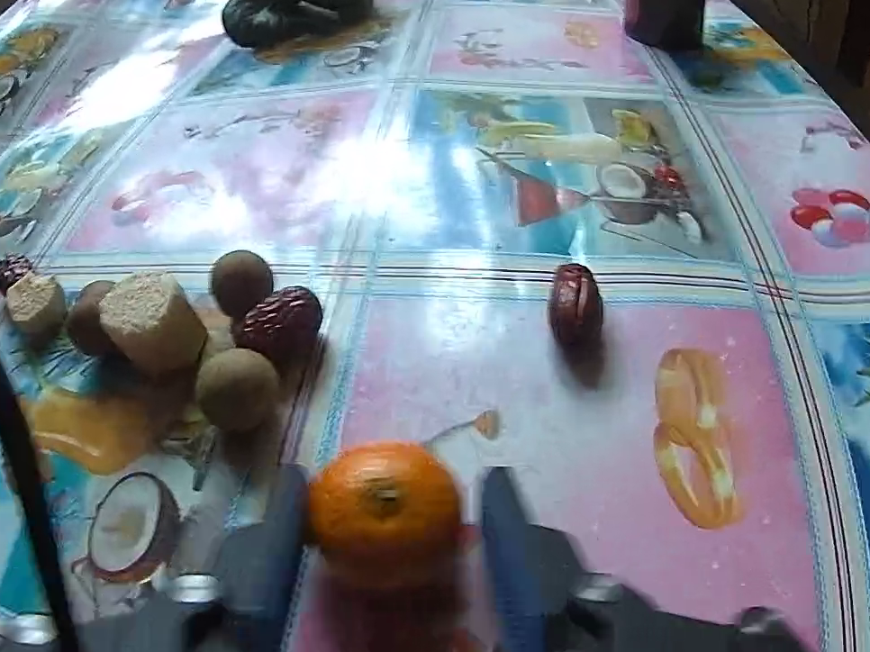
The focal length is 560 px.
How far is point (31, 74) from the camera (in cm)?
35.8
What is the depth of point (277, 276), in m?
0.191
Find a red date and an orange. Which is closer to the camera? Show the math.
Red date: pixel (573, 308), depth ≈ 14.7 cm
Orange: pixel (383, 502), depth ≈ 10.8 cm
Compare the depths: 10.8 < 14.7
Closer to the camera: orange
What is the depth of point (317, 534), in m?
0.112
